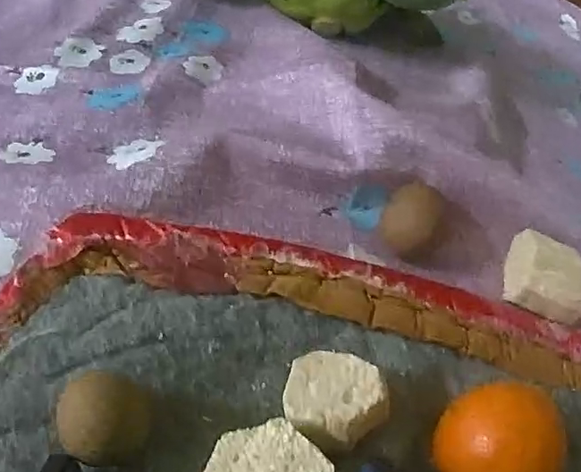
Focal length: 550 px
How far away does the surface at (2, 283) sit from the point where this was shot? Use m. No need to be exact. Digits only.
0.15
What's the distance from my viewpoint to the surface at (408, 253)? Use m. No need to be exact. Digits only.
0.18
Find out if the surface at (388, 374) is farther than 0.061 m from the camera
yes
Please tell me whether the surface at (37, 160) or the surface at (427, 47) is farther from the camera.
surface at (427, 47)
Is the camera more than 0.14 m away from the surface at (401, 198)?
yes
Camera-to-surface at (326, 28) range? Use m. No need to be exact. Digits only.
0.29
